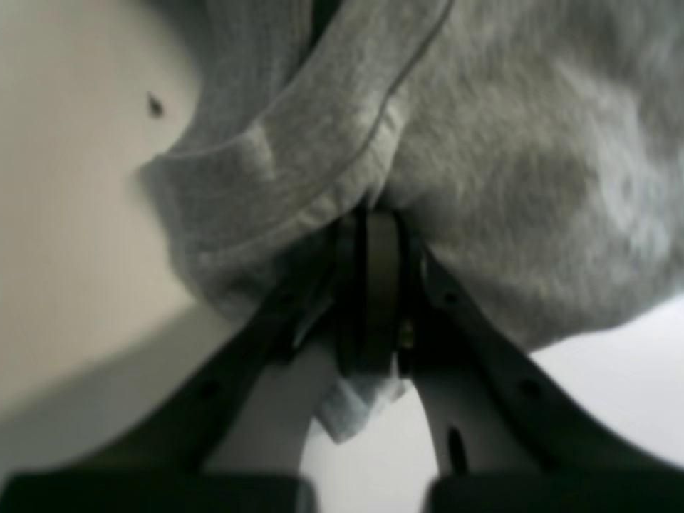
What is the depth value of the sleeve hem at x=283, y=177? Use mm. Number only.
99
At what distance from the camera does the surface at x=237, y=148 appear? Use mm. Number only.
97
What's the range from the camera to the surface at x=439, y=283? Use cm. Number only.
8.7
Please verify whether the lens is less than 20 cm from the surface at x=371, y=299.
yes
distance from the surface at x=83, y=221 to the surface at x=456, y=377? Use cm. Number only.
9.2
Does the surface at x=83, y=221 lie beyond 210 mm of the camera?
no
